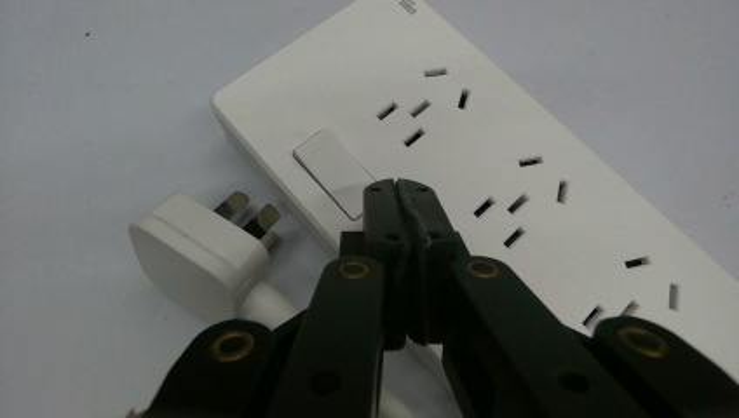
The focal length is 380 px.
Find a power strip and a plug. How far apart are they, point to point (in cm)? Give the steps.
Power strip: pixel (379, 101), depth ≈ 12.6 cm
Plug: pixel (204, 256), depth ≈ 9.5 cm
Gap in the image plane ≈ 6.5 cm
Depth gap = 12.6 - 9.5 = 3.1 cm
Total distance = sqrt(gap in the image plane^2 + depth gap^2) = sqrt(6.5^2 + 3.1^2) = 7.2 cm
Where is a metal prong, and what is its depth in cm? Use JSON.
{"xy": [232, 208], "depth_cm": 12.6}
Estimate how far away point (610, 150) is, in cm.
15.3
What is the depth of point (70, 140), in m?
0.140
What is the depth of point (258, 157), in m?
0.118
